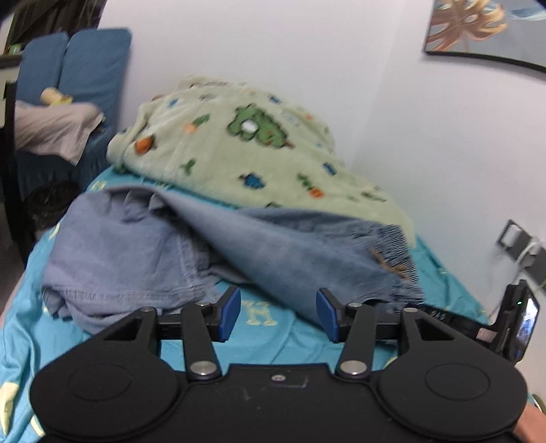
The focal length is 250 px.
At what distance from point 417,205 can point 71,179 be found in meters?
1.27

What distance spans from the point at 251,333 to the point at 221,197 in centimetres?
33.7

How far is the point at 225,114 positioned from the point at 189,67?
54.3 centimetres

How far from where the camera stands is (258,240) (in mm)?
317

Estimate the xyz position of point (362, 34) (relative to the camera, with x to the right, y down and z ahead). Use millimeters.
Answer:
(414, -998, 922)

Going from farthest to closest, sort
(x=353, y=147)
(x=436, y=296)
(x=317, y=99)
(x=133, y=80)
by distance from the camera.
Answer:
(x=353, y=147) → (x=317, y=99) → (x=133, y=80) → (x=436, y=296)

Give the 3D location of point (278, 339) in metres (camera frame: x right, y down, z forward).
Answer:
(0.000, 0.131, 0.299)

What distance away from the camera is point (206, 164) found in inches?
21.96

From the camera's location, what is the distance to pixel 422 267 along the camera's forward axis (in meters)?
0.58

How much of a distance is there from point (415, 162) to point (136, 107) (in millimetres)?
1225

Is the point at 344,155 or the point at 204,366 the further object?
the point at 344,155

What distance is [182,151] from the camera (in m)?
0.56

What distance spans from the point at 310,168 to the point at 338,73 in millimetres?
735

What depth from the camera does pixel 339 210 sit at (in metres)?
0.61

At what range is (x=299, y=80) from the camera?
40.41 inches

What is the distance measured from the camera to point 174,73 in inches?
34.90

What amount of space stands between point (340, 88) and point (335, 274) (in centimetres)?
109.4

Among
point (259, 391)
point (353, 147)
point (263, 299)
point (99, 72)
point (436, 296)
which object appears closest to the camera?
point (259, 391)

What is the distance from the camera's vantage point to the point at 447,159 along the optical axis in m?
0.72

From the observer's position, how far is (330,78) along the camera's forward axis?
41.05 inches

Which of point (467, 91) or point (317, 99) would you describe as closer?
point (467, 91)

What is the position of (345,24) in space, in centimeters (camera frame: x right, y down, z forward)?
(32.1, -102.1, 88.7)

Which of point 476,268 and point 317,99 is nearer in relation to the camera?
point 476,268
